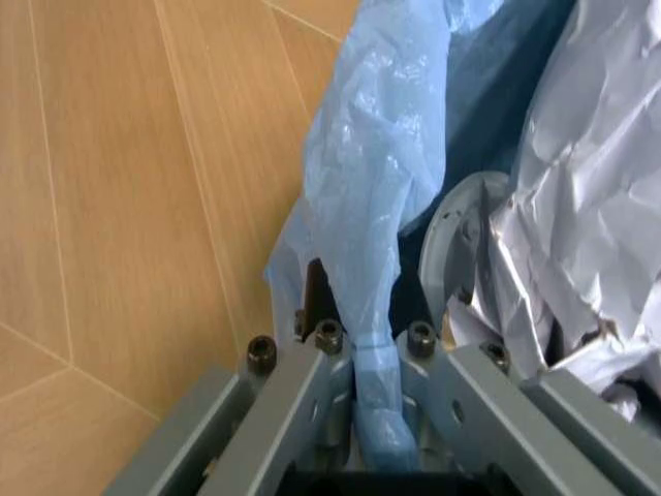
depth from camera for pixel (41, 21)
420 millimeters
Tell which is farther away: pixel (50, 23) or pixel (117, 259).
pixel (50, 23)
Depth to pixel (68, 112), please.
388 millimeters
quick q: pixel (225, 102) farther from cam than pixel (146, 213)?
yes
What distance separates pixel (34, 149) from the camera?
366 millimeters
Now find how far pixel (50, 23) is from pixel (34, 149).
147 millimeters
